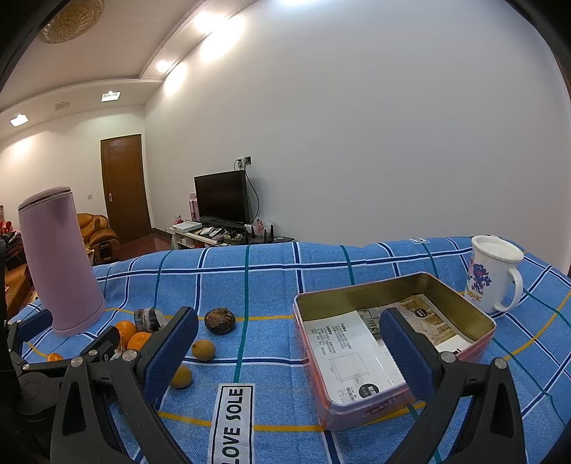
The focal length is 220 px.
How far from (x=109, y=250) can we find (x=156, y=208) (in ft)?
4.488

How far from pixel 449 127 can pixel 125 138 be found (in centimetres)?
487.2

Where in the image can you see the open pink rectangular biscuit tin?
[478,343]

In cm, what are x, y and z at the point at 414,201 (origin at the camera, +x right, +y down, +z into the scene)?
(70.5, -24.6, 105.7)

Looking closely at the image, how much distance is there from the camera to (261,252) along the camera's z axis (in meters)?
0.350

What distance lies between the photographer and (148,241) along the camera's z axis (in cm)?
347.3

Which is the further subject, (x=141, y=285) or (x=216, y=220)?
(x=216, y=220)

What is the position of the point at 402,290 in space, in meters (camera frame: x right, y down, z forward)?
(0.164, 0.064, 0.278)

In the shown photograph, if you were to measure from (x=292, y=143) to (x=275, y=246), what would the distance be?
4.301ft

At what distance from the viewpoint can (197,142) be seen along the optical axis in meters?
2.165

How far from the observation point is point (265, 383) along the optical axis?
180 millimetres

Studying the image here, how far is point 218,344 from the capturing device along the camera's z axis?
0.770 ft

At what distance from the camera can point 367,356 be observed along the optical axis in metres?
0.202

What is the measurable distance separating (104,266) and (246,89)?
6.013 ft

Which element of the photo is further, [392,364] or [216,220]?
[216,220]

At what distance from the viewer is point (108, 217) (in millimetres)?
3132

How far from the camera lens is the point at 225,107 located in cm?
174.6

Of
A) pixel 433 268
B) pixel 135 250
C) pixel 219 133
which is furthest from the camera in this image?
pixel 135 250
